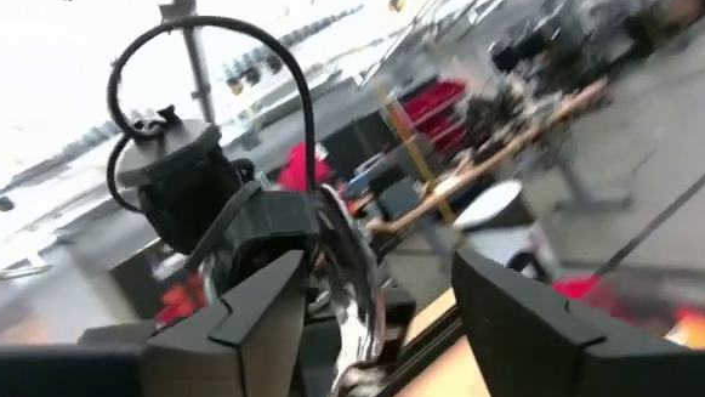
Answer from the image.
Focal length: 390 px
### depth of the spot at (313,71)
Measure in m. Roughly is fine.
Estimated at 5.21 m.

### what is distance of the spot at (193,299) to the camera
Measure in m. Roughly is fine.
Depth: 2.59 m.

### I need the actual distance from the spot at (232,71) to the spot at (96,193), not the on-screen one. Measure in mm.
2311 mm

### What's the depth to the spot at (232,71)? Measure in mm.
Close to 4509 mm.

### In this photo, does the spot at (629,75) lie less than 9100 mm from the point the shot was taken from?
yes

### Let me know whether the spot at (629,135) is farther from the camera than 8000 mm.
no

